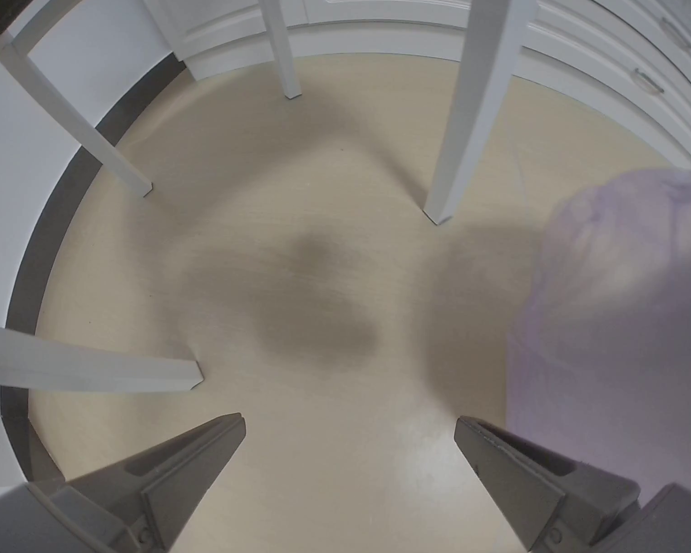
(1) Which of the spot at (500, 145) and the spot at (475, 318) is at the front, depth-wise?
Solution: The spot at (475, 318)
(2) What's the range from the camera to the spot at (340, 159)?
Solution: 30.8 cm
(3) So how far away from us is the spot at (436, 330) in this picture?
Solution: 21.3 cm
